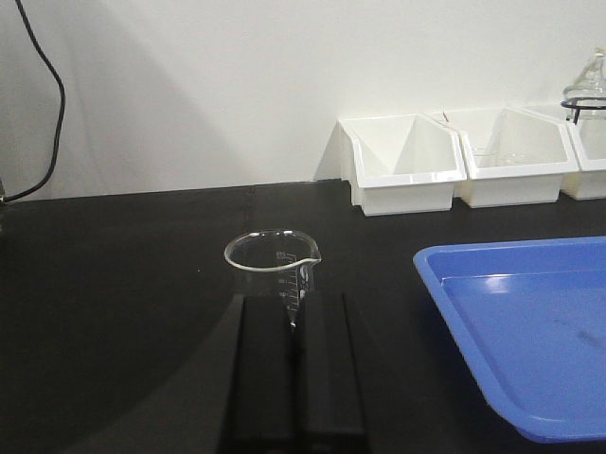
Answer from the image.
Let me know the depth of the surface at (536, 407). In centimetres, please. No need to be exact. 33 centimetres
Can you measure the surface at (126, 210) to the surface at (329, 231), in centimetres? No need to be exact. 37 centimetres
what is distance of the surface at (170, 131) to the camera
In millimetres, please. 864 millimetres
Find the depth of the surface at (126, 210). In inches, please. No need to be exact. 32 inches
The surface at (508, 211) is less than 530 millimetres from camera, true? no
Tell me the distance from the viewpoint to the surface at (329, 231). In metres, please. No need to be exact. 0.66 metres
